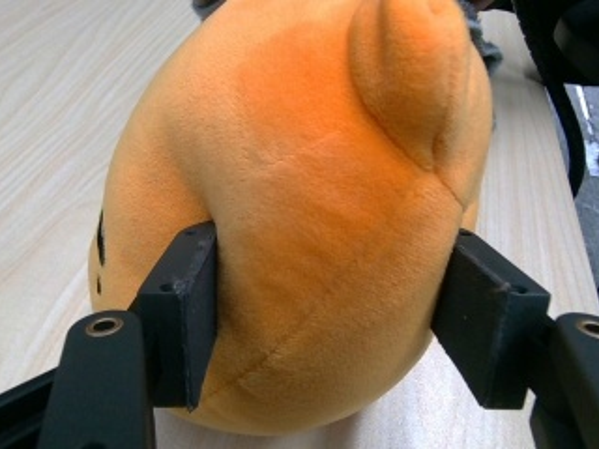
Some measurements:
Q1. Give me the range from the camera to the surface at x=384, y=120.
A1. The camera's distance to the surface at x=384, y=120 comes out to 7.4 cm.

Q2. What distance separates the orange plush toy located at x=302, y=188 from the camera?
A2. The estimated depth of the orange plush toy located at x=302, y=188 from the camera is 7.7 cm.

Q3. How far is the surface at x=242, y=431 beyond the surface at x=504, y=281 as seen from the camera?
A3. Depth-wise, the surface at x=242, y=431 exceeds the surface at x=504, y=281 by 2.1 cm.

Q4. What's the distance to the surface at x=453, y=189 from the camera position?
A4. Seen from the camera, the surface at x=453, y=189 lies at a depth of 7.8 cm.

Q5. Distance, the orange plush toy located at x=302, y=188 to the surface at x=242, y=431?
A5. From the orange plush toy located at x=302, y=188 to the surface at x=242, y=431 it is 6.0 cm.

